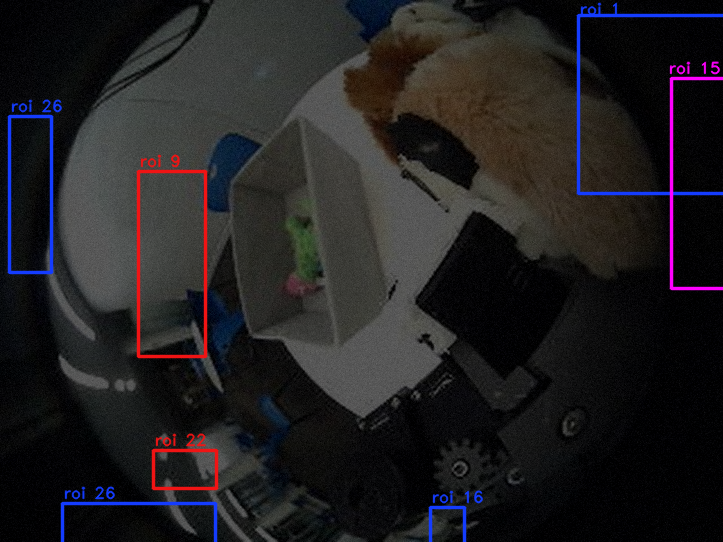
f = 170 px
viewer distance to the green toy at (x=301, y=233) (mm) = 317
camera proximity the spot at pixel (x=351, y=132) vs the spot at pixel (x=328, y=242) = spot at pixel (x=328, y=242)
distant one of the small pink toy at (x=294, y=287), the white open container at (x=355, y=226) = small pink toy
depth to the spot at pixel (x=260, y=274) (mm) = 336
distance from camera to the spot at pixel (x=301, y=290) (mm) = 350
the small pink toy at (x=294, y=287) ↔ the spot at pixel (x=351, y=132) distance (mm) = 376
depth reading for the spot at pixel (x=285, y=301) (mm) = 380
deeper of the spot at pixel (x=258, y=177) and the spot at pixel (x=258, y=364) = spot at pixel (x=258, y=364)
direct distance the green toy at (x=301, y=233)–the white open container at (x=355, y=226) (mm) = 120
